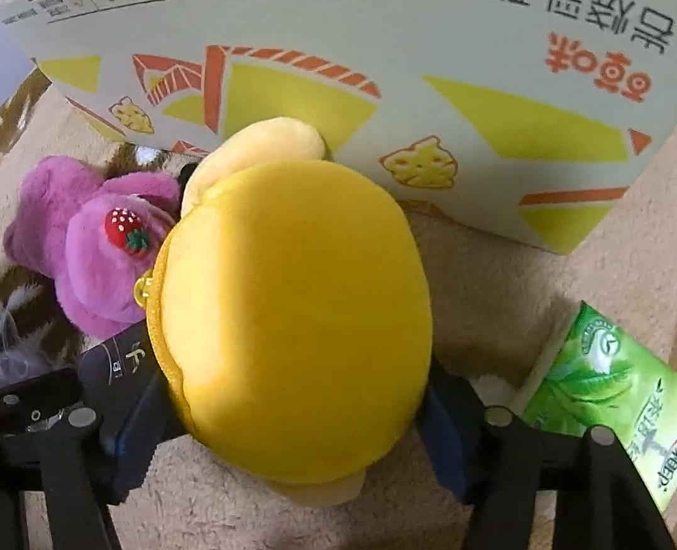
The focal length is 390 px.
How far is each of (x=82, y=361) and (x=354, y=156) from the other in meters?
0.134

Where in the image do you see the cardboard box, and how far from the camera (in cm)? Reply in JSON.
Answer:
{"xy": [354, 10], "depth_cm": 6.7}

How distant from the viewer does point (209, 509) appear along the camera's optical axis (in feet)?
0.410

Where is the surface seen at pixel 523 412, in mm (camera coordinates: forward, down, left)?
(100, 41, -55)

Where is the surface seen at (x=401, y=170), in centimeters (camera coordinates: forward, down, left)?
(12.1, -3.3, -2.1)

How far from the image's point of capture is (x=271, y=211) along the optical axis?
0.278 ft

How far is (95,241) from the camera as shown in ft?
0.376

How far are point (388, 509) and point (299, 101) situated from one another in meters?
0.137

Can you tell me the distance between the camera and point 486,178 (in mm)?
107

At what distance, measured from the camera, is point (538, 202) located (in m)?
0.108

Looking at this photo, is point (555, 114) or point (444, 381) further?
point (444, 381)

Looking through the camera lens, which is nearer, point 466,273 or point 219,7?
point 219,7

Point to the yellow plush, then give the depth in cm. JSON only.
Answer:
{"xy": [298, 318], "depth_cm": 8.3}

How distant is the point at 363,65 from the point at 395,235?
4.3 centimetres

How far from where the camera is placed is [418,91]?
8.5cm

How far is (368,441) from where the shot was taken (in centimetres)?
9.0

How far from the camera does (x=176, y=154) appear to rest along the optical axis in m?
0.175

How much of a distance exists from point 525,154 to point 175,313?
0.097m

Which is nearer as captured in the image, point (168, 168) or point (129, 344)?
point (129, 344)
